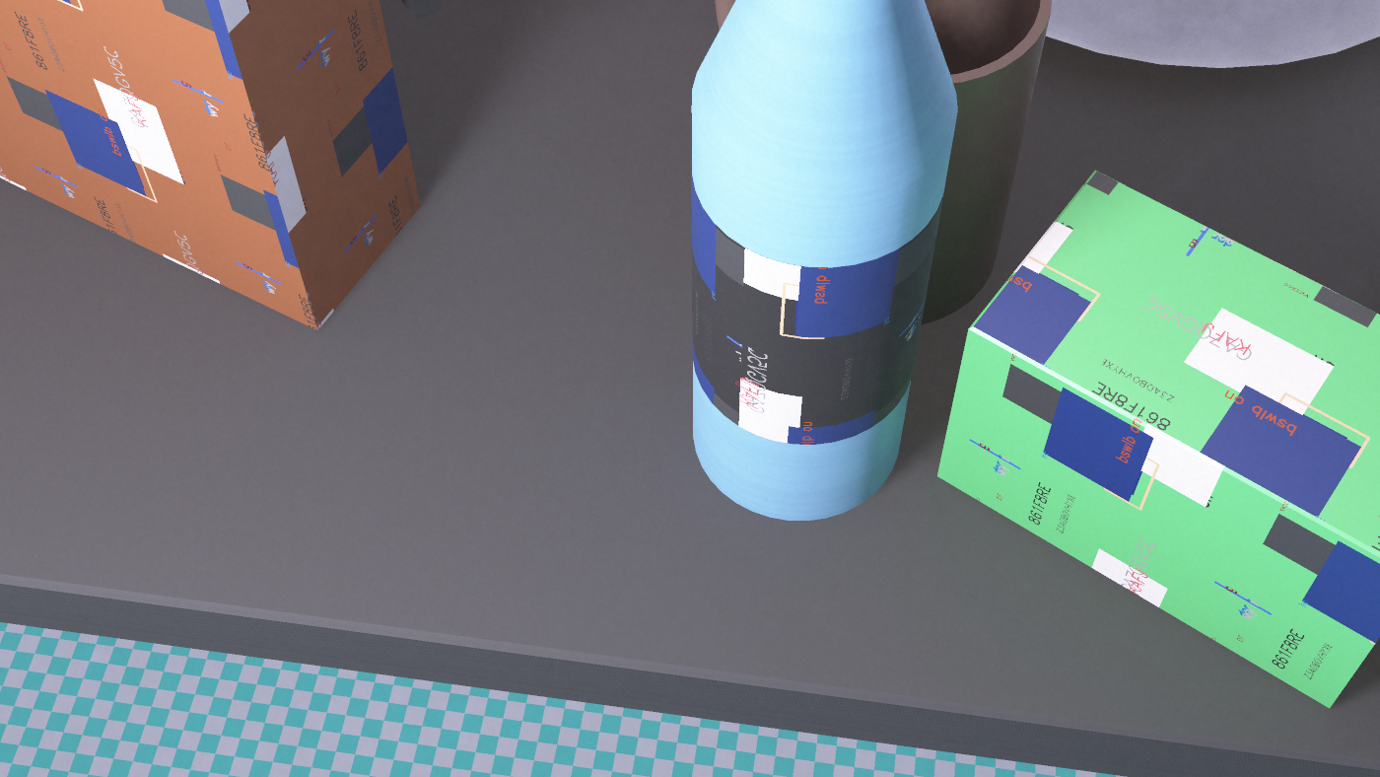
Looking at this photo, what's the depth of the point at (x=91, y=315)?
21.4 inches
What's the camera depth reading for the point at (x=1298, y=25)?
23.3 inches
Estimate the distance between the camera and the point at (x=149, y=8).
17.6 inches
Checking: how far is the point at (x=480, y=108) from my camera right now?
23.2 inches
